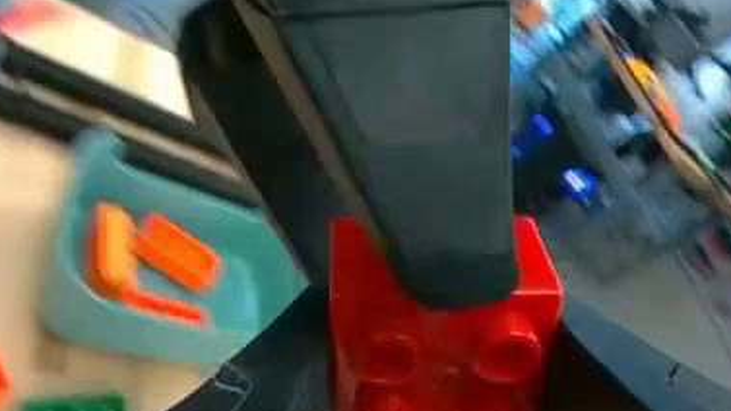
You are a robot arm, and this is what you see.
Input: Distance of the point at (111,190) from the lens?
Output: Approximately 49 cm
Input: If you measured straight from the red block at pixel (441,338) to the point at (600,284) with a ruler, what would you get?
Output: Approximately 367 cm
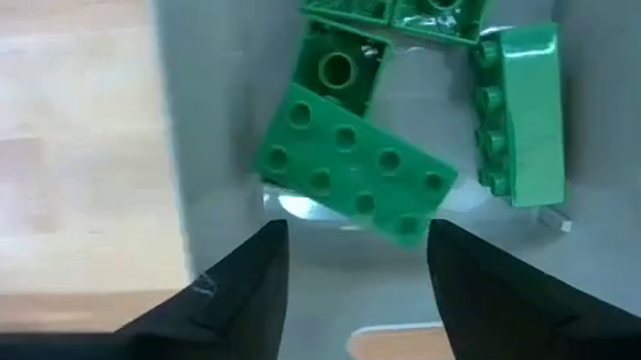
Input: Distance of the point at (153,200) from the lens?
Output: Approximately 20 cm
Input: If you measured straight from the point at (117,161) to the point at (288,18) with a ruler, what would you get?
Output: Approximately 10 cm
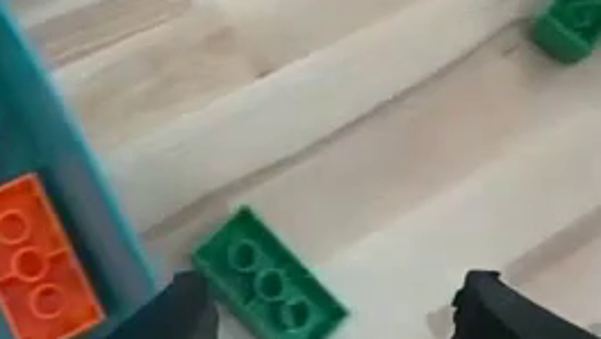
Input: Distance of the green block at pixel (269,285) from the lens?
Output: Approximately 30 cm
Input: If you measured straight from the point at (301,251) to the green block at pixel (269,285) with a ruler, what would you get?
Output: Approximately 3 cm
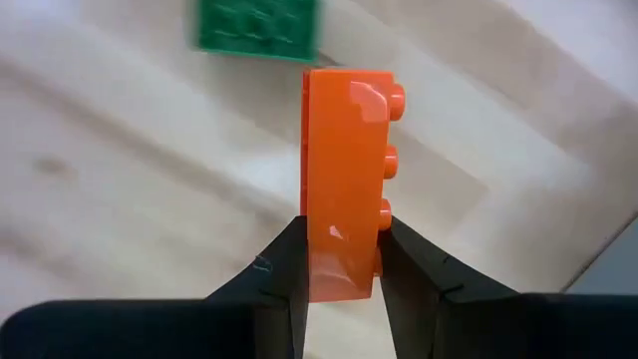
Input: Distance of the orange block at pixel (344,179) from the lens?
Output: Approximately 8 cm
Input: If you measured straight from the point at (280,134) to the orange block at pixel (344,179) with a ruler, what would you get?
Output: Approximately 12 cm
